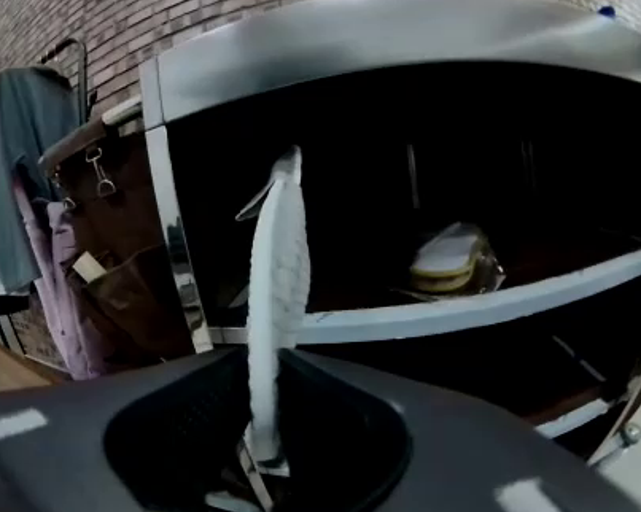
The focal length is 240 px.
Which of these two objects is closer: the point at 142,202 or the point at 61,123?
the point at 142,202

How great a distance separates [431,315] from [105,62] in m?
1.176

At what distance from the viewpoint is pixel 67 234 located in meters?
0.347

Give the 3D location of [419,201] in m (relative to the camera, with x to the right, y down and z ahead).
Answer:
(0.252, -0.133, 0.595)

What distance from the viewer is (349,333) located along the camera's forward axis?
26.2 centimetres

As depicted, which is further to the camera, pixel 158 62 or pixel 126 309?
pixel 126 309

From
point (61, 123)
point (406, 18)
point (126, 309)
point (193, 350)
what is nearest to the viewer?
point (406, 18)

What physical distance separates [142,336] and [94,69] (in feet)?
3.355

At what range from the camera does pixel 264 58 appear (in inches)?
6.04

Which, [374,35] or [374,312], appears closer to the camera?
[374,35]

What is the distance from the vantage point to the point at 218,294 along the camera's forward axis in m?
0.254

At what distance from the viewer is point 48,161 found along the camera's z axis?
185 mm

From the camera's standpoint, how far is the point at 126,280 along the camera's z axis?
0.694 ft

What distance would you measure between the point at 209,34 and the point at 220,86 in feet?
0.189

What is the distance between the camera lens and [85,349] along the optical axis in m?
0.358

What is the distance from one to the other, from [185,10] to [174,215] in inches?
33.28

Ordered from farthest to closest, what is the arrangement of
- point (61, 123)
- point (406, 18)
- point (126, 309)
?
point (61, 123) > point (126, 309) > point (406, 18)

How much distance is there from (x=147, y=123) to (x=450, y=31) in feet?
0.948

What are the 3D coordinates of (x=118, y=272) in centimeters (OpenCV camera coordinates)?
(-21.7, 2.5, 20.5)

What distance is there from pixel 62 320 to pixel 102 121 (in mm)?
456

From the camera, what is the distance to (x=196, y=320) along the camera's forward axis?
0.231m

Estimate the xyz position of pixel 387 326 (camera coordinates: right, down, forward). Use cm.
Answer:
(7.2, 7.5, 25.7)

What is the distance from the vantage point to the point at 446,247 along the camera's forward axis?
0.326 meters
